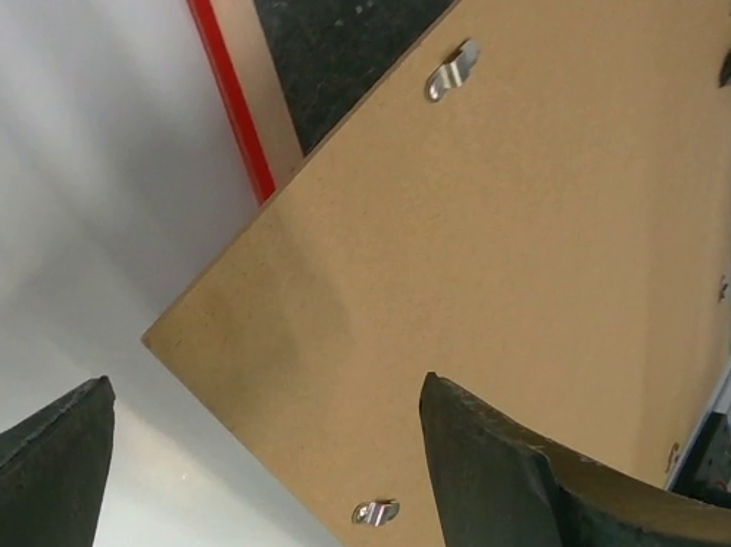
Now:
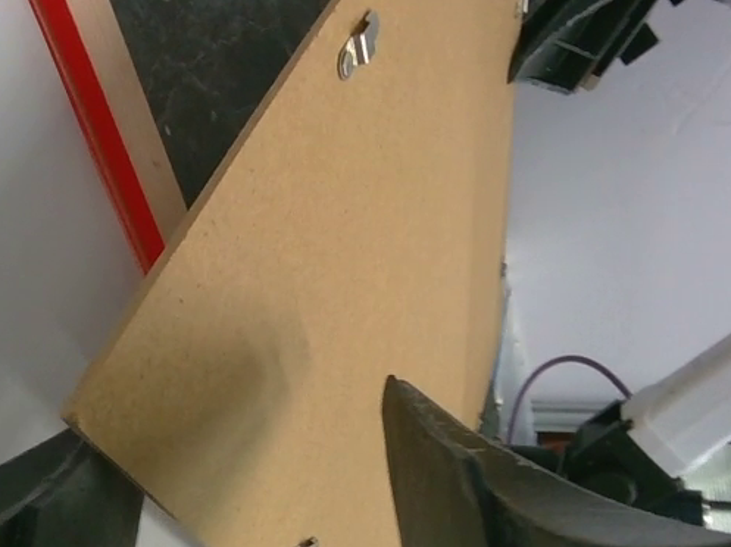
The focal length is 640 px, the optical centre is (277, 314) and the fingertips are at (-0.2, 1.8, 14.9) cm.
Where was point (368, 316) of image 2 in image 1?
[470, 319]
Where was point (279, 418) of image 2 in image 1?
[351, 384]
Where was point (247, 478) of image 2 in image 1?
[310, 430]
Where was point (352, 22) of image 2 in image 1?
[444, 52]
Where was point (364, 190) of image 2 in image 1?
[463, 204]
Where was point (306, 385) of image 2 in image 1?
[385, 363]
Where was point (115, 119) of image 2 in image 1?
[258, 134]
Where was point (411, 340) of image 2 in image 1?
[540, 344]
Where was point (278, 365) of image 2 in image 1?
[349, 338]
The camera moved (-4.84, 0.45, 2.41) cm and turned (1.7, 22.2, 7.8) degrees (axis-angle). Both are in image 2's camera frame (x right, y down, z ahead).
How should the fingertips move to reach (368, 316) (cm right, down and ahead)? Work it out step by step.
Match in image 1: (470, 319)
Lens distortion: small
Without the rotation = (470, 319) rotated by (-1.7, -22.2, -7.8) degrees = (217, 329)
Disparity in x = 217 − 368 = -151 px
Pixels from centre = 217 − 277 = -60 px
Depth = (focal length × move right − pixels from centre × move ahead) ÷ disparity = (640 × (-4.84) − (-60) × 2.41) ÷ (-151) = (-3097.6 − (-144.6)) ÷ (-151) = -2953 ÷ (-151) = 19.6 cm
Right of the camera = (x − centre x) × depth ÷ focal length = (368 − 277) × 19.6 ÷ 640 = 2.8 cm
Down from the camera = (y − centre y) × depth ÷ focal length = (316 − 314) × 19.6 ÷ 640 = 0.1 cm
Offset = (right, down, depth) − fingertips = (2.8, 0.1, 19.6) − (-0.2, 1.8, 14.9) = (3.0, -1.7, 4.7) cm
If I closed now, would that point be between the fingertips? no
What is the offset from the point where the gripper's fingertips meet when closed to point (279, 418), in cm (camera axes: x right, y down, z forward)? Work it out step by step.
Match in image 1: (351, 384)
Lens distortion: small
Without the rotation = (351, 384) rotated by (-1.7, -22.2, -7.8) degrees = (110, 412)
Disparity in x = 110 − 279 = -169 px
Pixels from centre = 110 − 277 = -167 px
Depth = (focal length × move right − pixels from centre × move ahead) ÷ disparity = (640 × (-4.84) − (-167) × 2.41) ÷ (-169) = (-3097.6 − (-402.47)) ÷ (-169) = -2695.13 ÷ (-169) = 15.9 cm
Right of the camera = (x − centre x) × depth ÷ focal length = (279 − 277) × 15.9 ÷ 640 = 0.0 cm
Down from the camera = (y − centre y) × depth ÷ focal length = (418 − 314) × 15.9 ÷ 640 = 2.6 cm
Offset = (right, down, depth) − fingertips = (0.0, 2.6, 15.9) − (-0.2, 1.8, 14.9) = (0.2, 0.8, 1.0) cm
If I closed now, would that point be between the fingertips? maybe
